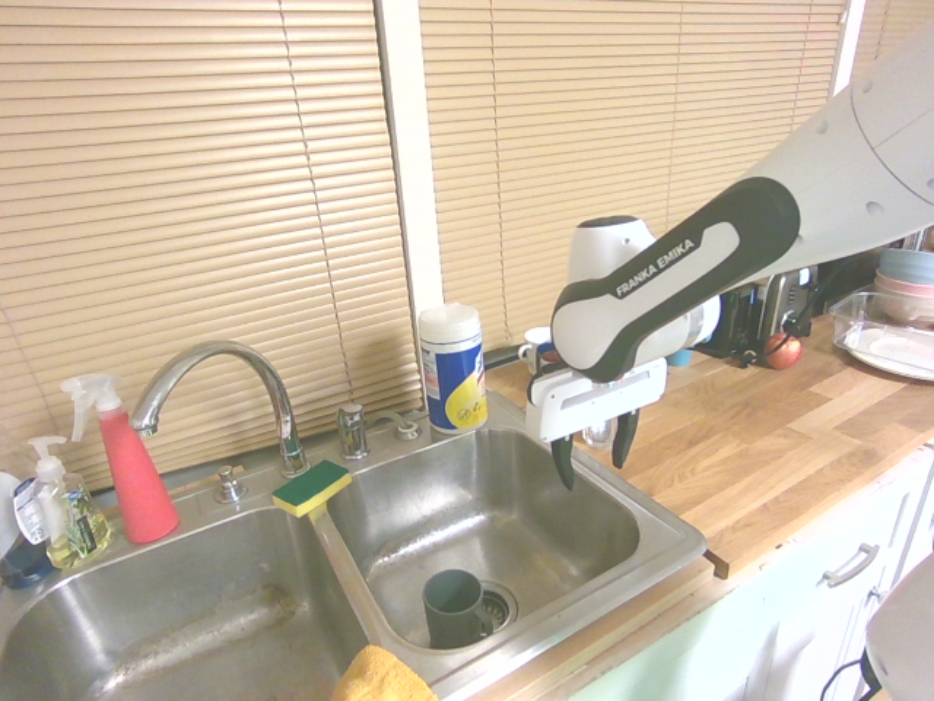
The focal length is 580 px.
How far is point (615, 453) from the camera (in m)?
0.81
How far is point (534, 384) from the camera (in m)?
0.69
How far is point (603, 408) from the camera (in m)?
0.73
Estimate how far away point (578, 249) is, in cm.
64.4
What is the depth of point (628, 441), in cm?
78.7
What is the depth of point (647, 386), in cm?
75.3
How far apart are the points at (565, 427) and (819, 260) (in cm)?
35.7
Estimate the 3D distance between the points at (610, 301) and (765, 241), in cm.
14.0
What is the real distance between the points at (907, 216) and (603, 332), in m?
0.23
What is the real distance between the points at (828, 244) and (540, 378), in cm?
34.4
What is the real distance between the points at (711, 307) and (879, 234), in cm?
19.2
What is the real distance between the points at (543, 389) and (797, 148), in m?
0.36
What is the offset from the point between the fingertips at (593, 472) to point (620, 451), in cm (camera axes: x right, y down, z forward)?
3.8, -2.8, 0.0
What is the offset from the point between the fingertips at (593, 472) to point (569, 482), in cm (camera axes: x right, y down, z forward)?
-3.7, 0.7, -3.1
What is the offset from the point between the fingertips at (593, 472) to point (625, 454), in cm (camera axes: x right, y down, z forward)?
4.4, -2.4, -0.2
